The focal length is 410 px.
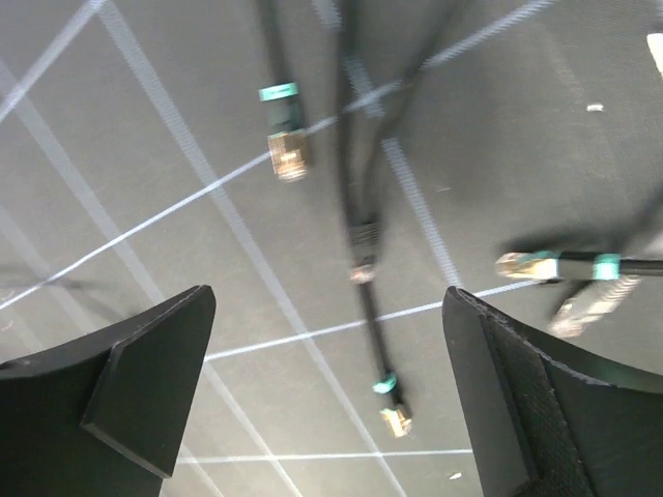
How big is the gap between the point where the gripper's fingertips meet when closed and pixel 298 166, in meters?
0.076

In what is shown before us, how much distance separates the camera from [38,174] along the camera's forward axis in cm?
28.1

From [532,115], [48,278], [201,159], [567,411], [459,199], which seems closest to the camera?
[567,411]

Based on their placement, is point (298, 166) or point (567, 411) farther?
point (298, 166)

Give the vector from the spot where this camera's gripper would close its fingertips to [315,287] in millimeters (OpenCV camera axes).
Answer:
(-7, 5, 87)

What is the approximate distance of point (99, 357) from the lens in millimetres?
80

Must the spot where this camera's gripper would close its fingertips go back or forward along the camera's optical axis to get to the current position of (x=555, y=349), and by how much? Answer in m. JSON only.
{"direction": "back", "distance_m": 0.061}

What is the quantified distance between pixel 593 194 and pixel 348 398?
0.189 metres

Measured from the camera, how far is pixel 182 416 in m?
0.122

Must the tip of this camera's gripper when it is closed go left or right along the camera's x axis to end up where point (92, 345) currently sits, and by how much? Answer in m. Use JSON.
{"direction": "left", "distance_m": 0.050}

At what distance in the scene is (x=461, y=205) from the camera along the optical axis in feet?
0.601

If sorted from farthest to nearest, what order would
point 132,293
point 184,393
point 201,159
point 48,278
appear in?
point 48,278, point 132,293, point 201,159, point 184,393

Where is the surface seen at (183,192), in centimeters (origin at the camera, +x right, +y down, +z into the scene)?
(-8.8, -3.3, 24.0)

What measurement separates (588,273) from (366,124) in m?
0.111

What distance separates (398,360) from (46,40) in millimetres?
271

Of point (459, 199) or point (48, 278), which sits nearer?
point (459, 199)

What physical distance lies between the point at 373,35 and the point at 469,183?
0.074 metres

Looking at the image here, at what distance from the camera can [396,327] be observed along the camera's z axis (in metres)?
0.229

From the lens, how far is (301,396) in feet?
0.941

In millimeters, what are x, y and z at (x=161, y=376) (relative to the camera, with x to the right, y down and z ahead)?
(-45, 34, 106)

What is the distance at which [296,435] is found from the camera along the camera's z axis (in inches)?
12.27

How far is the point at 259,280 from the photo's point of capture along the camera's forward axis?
0.250 metres

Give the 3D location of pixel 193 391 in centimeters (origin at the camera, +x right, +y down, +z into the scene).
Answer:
(-4.6, 4.7, 13.1)

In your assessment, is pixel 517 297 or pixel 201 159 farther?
pixel 201 159

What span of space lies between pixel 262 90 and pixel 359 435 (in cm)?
23.2

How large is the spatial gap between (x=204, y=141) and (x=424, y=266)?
0.134m

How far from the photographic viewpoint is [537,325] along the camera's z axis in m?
0.196
